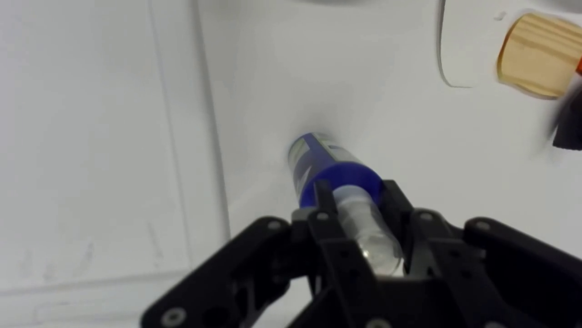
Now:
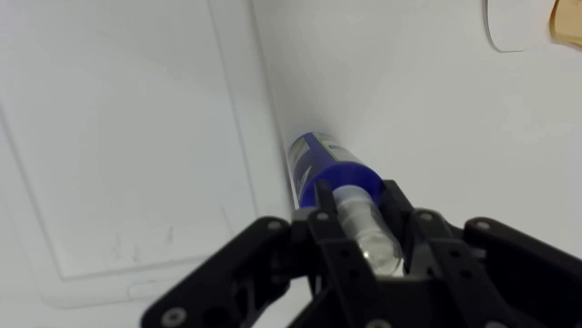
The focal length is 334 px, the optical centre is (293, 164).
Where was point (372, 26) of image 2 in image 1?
[330, 49]
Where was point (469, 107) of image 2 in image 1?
[420, 138]
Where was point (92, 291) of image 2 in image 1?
out of view
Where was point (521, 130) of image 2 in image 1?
[468, 164]
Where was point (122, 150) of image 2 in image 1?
[41, 156]
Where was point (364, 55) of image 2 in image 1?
[321, 77]
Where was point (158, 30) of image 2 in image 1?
[91, 30]
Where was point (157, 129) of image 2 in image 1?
[83, 135]
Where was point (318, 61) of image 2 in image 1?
[274, 79]
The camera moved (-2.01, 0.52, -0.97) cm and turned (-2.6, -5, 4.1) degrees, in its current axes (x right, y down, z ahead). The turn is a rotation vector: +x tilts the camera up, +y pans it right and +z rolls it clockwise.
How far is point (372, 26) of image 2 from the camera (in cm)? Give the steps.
Match in image 1: (330, 49)
Lens distortion: small
Without the rotation = (330, 49) rotated by (2.6, 5, -4.1) degrees = (352, 27)
Shift in x = 352 - 372 = -20 px
Pixels from centre = 352 - 293 = 59 px
Depth = (focal length * move right - pixels from centre * move ahead) / shift = (334 * (-2.01) - 59 * (-0.97)) / (-20) = (-671.34 - (-57.23)) / (-20) = -614.11 / (-20) = 30.7 cm
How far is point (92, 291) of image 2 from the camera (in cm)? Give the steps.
Match in image 1: out of view, so can't triangulate
Estimated depth ~ 25.3 cm
